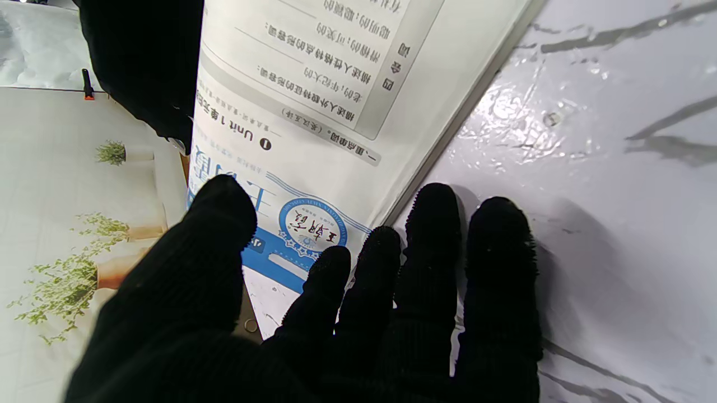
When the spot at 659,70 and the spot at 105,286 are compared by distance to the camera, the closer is the spot at 659,70.
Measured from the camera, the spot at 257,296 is 39.7 cm away.
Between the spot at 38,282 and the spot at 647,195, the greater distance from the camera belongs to the spot at 38,282.
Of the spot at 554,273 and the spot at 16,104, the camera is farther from the spot at 16,104.
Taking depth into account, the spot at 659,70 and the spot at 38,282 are 78.4 cm apart.
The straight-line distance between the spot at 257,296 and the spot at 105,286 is 36.5 cm.
